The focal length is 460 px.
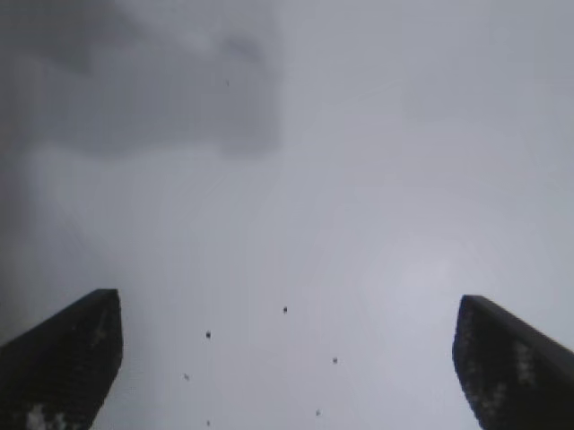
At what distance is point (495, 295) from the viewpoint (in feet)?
0.971

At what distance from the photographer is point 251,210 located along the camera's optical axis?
0.278 meters

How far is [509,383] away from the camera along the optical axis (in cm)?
9.7

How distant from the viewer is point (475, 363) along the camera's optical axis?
0.111 m

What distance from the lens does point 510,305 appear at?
0.979ft

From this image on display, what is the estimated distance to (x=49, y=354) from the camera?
87mm

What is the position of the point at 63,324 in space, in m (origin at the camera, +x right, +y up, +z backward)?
(-0.047, -0.025, -0.096)

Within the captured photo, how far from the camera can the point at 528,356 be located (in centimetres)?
9.1

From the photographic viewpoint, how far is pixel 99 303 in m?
0.107

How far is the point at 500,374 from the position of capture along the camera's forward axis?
10.0 centimetres

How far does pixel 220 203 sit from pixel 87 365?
6.98 inches

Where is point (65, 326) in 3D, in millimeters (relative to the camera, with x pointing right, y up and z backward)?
(-46, -25, -95)

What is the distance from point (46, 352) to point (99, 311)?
0.067 ft

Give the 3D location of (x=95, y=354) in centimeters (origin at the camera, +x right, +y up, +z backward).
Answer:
(-4.4, -3.4, -10.5)
